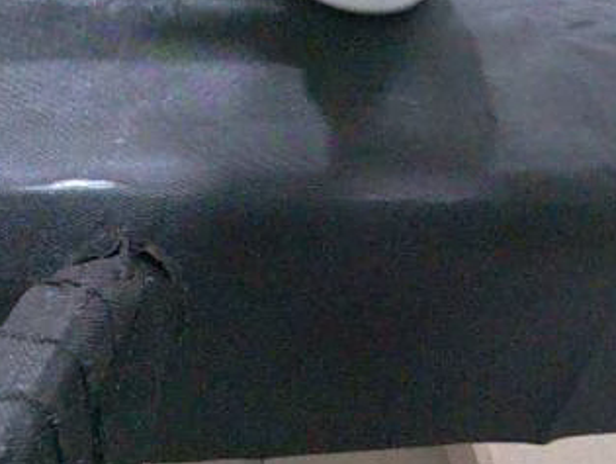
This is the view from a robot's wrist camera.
Quick one: depth of the surface at (10, 245) (cm)?

The surface at (10, 245) sits about 20.2 centimetres away.

Quick one: depth of the surface at (261, 112) (cm)?

The surface at (261, 112) sits about 22.0 centimetres away.

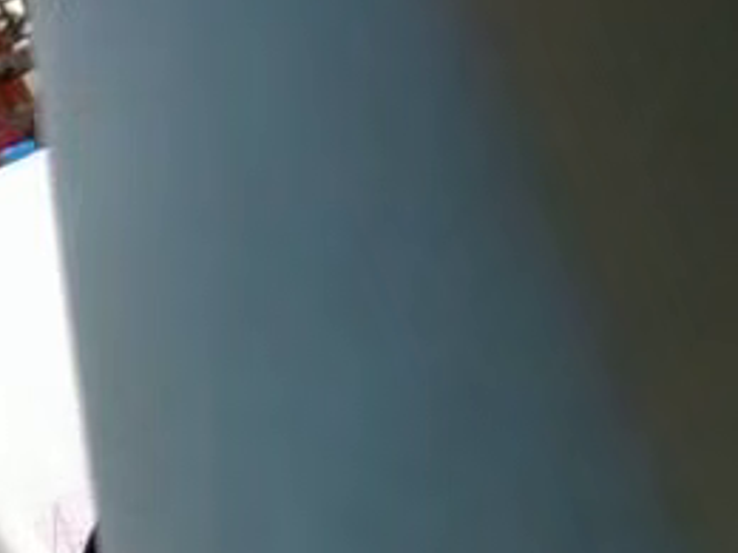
Quick one: depth of the surface at (299, 302) (cm)?

The surface at (299, 302) sits about 4.6 centimetres away.

Quick one: depth of the surface at (430, 457) (cm)?

The surface at (430, 457) sits about 4.7 centimetres away.

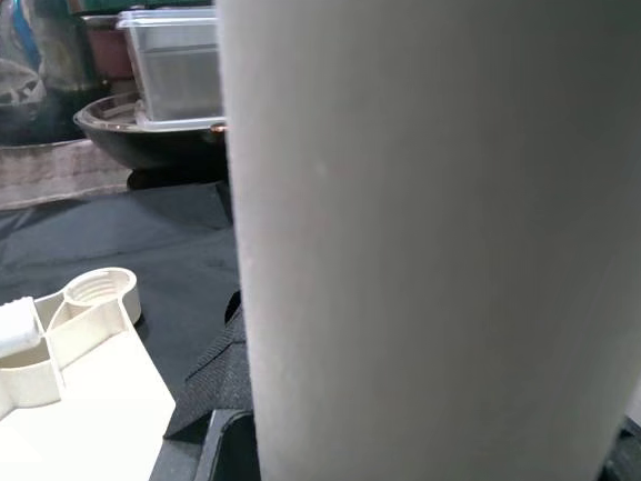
Quick one: depth of the surface at (109, 218) (cm)?

The surface at (109, 218) sits about 43.3 centimetres away.

Quick one: depth of the surface at (567, 339) (cm)?

The surface at (567, 339) sits about 5.0 centimetres away.

